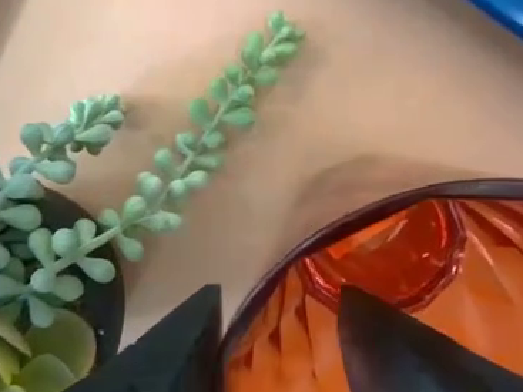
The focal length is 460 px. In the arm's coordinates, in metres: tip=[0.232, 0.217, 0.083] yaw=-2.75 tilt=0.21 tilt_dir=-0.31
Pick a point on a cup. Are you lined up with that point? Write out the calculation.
Cup: pixel (492, 291)
Going straight down, the gripper lands at: (299, 221)
Error right in the image ≈ 0.070 m
Error up in the image ≈ -0.016 m
Image right, in the arm's axes = (cos(yaw), sin(yaw)) = (cos(-2.75), sin(-2.75)) = (-0.924, -0.382)
Image up, in the arm's axes = (-sin(yaw), cos(yaw)) = (0.382, -0.924)
Move = error right · image right + error up · image up = 0.070 · (-0.924, -0.382) + (-0.016) · (0.382, -0.924) = (-0.071, -0.012) m
Goal = tip + move = (0.232, 0.217) + (-0.071, -0.012) = (0.161, 0.205) m
Distance to move = √((-0.071)² + (-0.012)²) = 0.072 m
Lined up (within 0.02 m)? 0.072 ≥ 0.02, so no
